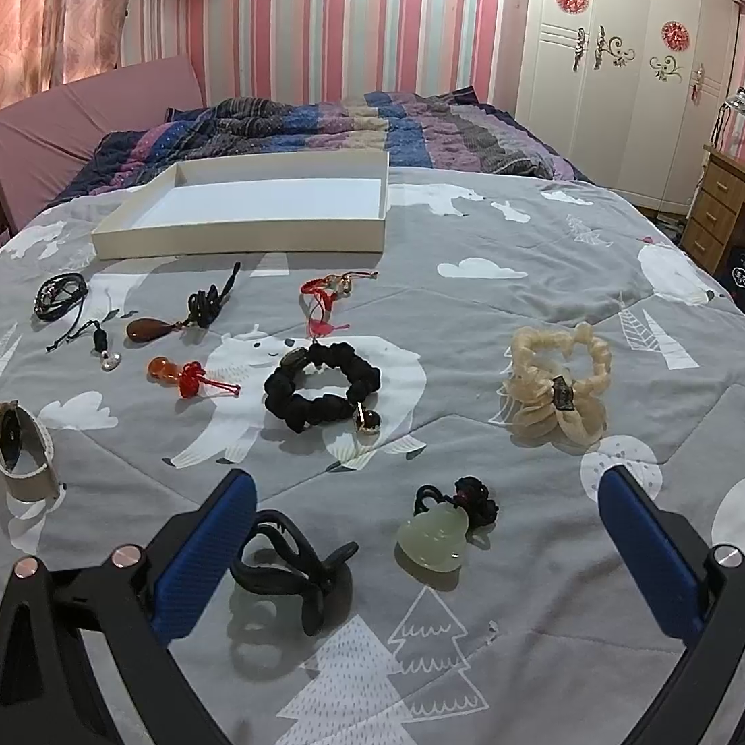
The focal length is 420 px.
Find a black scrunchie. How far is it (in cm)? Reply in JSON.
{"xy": [286, 404], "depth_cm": 22.3}
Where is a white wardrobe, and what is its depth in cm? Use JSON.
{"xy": [605, 88], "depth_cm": 205.8}
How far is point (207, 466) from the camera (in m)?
0.200
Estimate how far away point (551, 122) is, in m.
2.223
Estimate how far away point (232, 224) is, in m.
0.346
